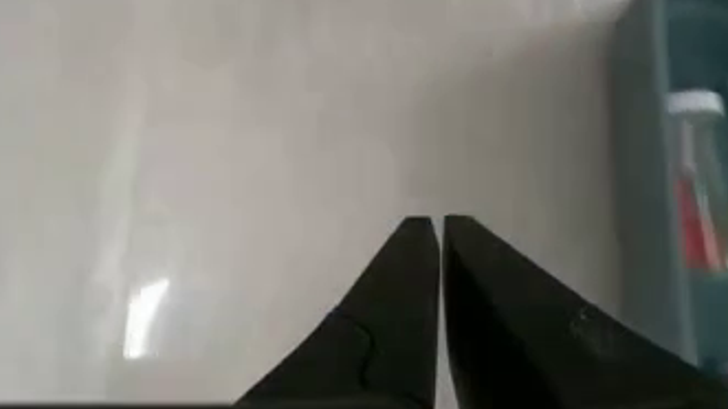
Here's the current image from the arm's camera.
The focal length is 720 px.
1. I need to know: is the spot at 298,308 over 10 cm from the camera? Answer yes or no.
Yes.
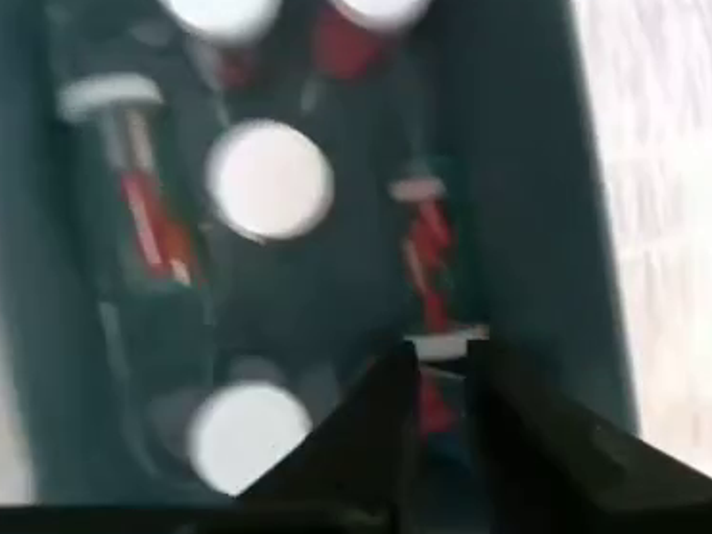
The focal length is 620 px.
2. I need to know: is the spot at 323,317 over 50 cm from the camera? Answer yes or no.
No.
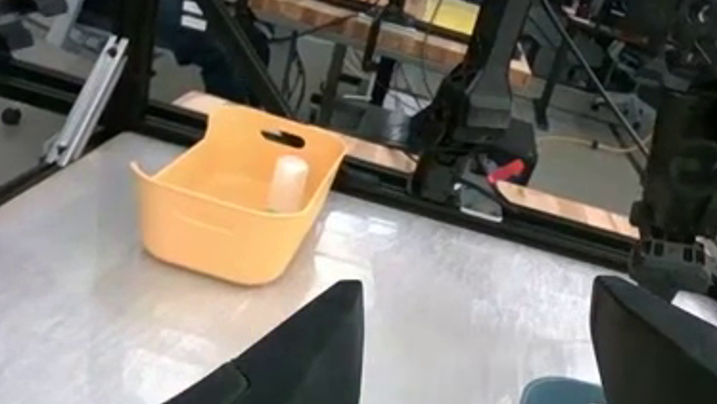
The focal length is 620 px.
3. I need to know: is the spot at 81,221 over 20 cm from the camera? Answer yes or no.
Yes.
